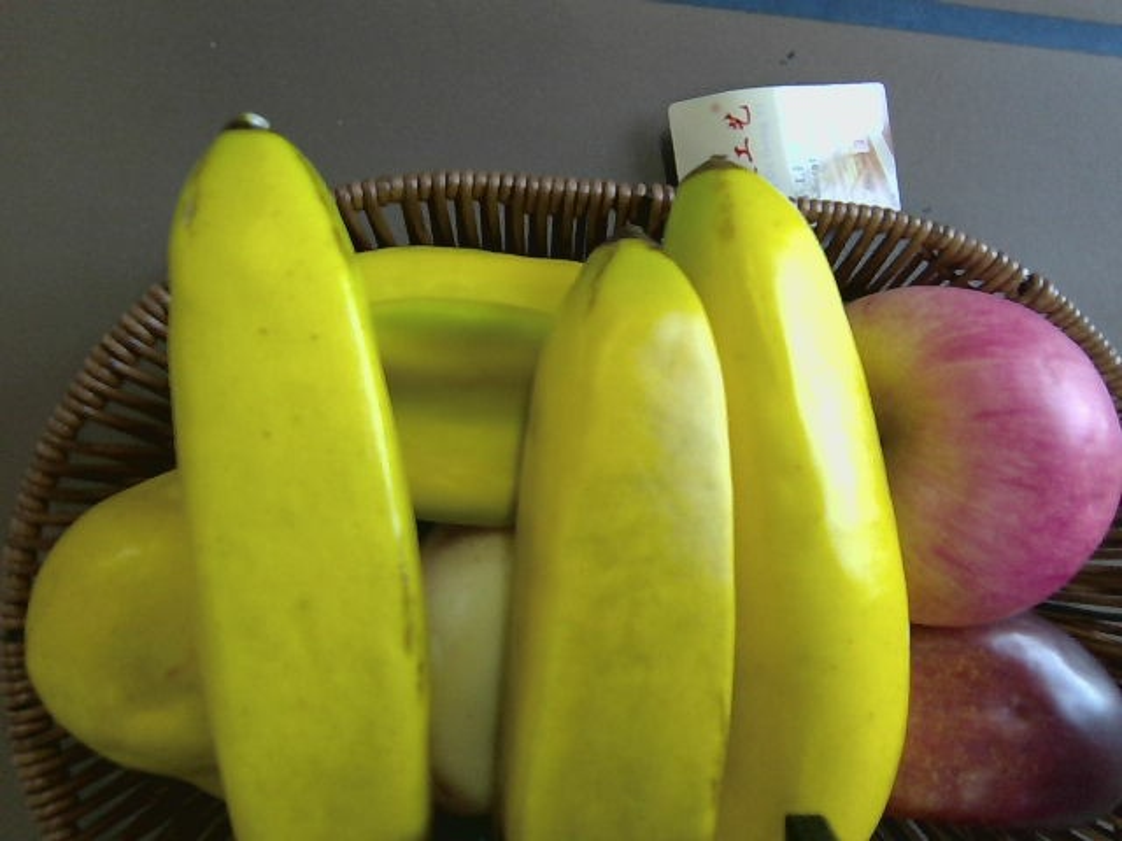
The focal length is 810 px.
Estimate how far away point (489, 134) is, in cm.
24.1
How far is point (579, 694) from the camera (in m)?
0.13
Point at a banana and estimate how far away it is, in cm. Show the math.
Location: (614, 727)
Opposite edges: (516, 535), (729, 550)
Size in the image = sqrt((729 - 516)**2 + (550 - 535)**2) = 214 px
Physical size ~ 3.7 cm
Distance = focal length * physical size / size in the image = 810 * 3.7 / 214 = 14.0 cm
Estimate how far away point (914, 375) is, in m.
0.18
